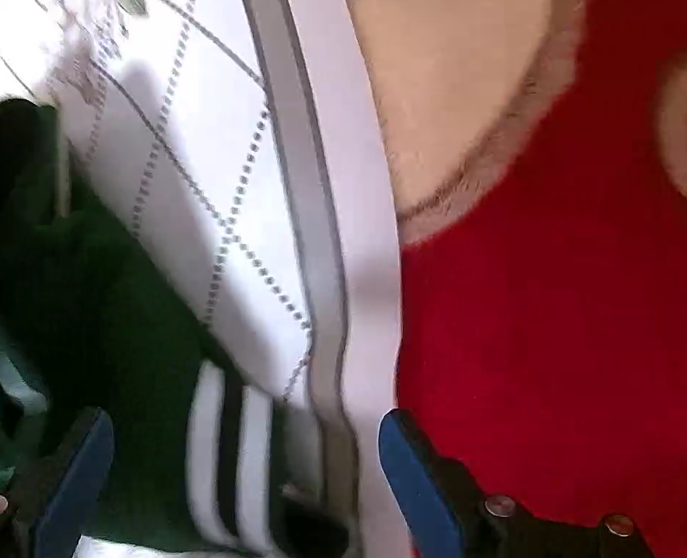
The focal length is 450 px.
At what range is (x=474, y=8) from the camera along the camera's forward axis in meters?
0.104

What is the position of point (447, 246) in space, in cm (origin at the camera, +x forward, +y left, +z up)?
(12.0, -2.9, 0.9)

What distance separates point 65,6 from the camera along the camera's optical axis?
0.164 m

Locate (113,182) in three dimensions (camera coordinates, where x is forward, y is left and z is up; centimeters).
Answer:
(16.6, 9.4, 4.2)

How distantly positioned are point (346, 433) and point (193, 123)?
4.73 inches

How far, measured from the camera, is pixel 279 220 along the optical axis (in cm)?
13.9

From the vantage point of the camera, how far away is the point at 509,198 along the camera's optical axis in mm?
112

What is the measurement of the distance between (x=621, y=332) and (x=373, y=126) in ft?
0.295

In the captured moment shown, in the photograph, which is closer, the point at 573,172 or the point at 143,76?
the point at 573,172

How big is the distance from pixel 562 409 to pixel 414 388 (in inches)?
1.82

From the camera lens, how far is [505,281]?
0.379ft

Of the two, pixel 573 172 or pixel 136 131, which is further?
pixel 136 131

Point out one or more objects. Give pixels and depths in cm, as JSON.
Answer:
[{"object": "green garment", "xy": [74, 305], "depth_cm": 13.7}]

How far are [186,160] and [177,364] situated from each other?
2.87 inches

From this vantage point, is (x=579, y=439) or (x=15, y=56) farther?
(x=15, y=56)

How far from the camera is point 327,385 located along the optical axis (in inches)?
5.59

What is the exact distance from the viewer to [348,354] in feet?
0.450

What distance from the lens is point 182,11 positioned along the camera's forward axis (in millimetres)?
139
